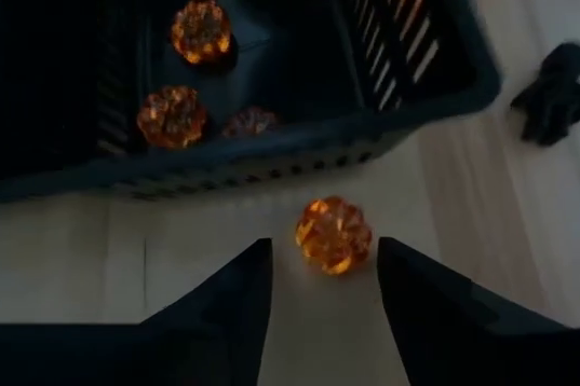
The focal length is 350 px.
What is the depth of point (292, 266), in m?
0.115
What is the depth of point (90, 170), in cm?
7.2
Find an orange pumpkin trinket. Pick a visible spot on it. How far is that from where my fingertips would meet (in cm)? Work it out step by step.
Where the fingertips would meet: at (324, 254), depth: about 10.9 cm
Orange pumpkin trinket: at (333, 232), depth: about 10.5 cm
Forward = object depth - fingertip depth = 10.5 - 10.9 = -0.4 cm
Right of the fingertips: about 0.2 cm
Down from the fingertips: about -0.7 cm
Straight-line distance = sqrt(forward^2 + right^2 + down^2) = sqrt((-0.4)^2 + 0.2^2 + (-0.7)^2) = 0.8 cm
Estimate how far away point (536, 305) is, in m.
0.105
